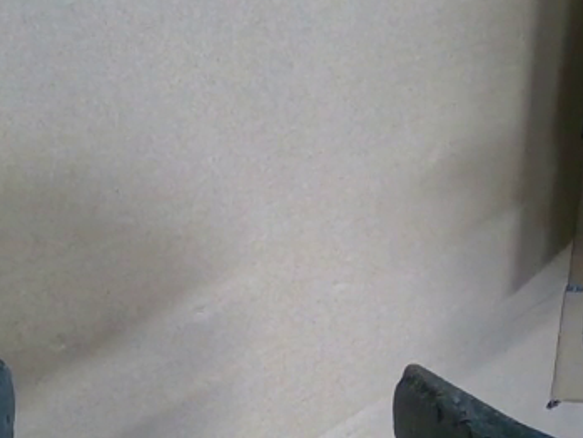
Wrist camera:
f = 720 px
[INFO] distance from camera to the cardboard at (x=184, y=129): 15.8 cm
[INFO] real distance the spot at pixel (x=231, y=131) to the cardboard at (x=184, y=129): 1.3 cm
[INFO] depth of the spot at pixel (x=5, y=161): 13.2 cm
[INFO] the spot at pixel (x=231, y=131) distance to camera: 16.7 cm
[INFO] the spot at pixel (x=562, y=355) depth (from camera): 31.3 cm
[INFO] farther from camera (the spot at pixel (x=405, y=328) vs the spot at pixel (x=341, y=79)): The spot at pixel (x=405, y=328)
